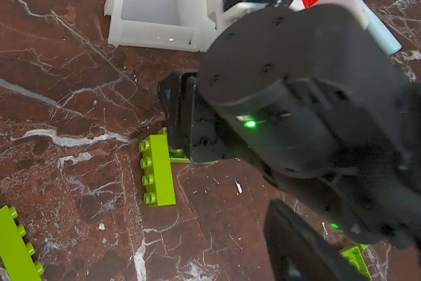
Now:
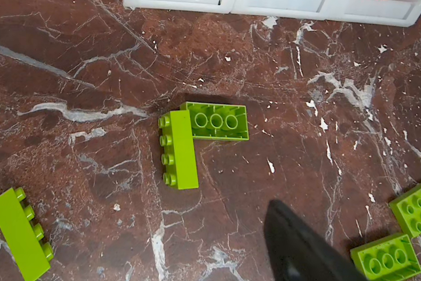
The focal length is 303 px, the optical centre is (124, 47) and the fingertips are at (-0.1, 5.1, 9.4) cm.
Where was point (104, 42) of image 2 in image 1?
[91, 75]
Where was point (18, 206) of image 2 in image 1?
[11, 223]
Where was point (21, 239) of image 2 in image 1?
[13, 255]
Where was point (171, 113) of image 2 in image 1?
[151, 137]
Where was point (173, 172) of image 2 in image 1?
[153, 190]
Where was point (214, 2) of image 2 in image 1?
[186, 42]
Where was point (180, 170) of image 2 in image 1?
[159, 189]
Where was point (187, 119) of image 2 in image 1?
[164, 142]
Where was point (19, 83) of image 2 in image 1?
[13, 111]
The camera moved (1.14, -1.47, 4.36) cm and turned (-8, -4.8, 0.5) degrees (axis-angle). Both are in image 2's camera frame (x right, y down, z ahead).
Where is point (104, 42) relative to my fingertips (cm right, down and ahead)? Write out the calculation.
In image 1: (91, 75)
Lens distortion: small, but non-square pixels can throw off triangulation
Estimated depth: about 32.7 cm
Right of the camera = (x - centre x) * depth / focal length = (104 - 124) * 32.7 / 303 = -2.2 cm
Down from the camera = (y - centre y) * depth / focal length = (42 - 47) * 32.7 / 303 = -0.5 cm
Offset = (right, down, depth) - fingertips = (-2.2, -0.5, 32.7) - (-0.1, 5.1, 9.4) = (-2.1, -5.6, 23.3) cm
If I closed now, would that point be between the fingertips? no
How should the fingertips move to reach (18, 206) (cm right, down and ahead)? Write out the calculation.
In image 1: (11, 223)
Lens distortion: small
Corrected for the turn = (11, 223) rotated by (8, 4.8, -0.5) degrees = (47, 167)
Disparity in y = 167 - 206 = -39 px
Pixels from centre = 167 - 47 = 120 px
Depth = (focal length * move down - pixels from centre * move ahead) / disparity = (303 * (-1.47) - 120 * 4.36) / (-39) = (-445.41 - 523.2) / (-39) = -968.61 / (-39) = 24.8 cm
Right of the camera: about -8.8 cm
Down from the camera: about 12.2 cm
Offset = (right, down, depth) - fingertips = (-8.8, 12.2, 24.8) - (-0.1, 5.1, 9.4) = (-8.7, 7.1, 15.4) cm
If I closed now, would that point be between the fingertips? no
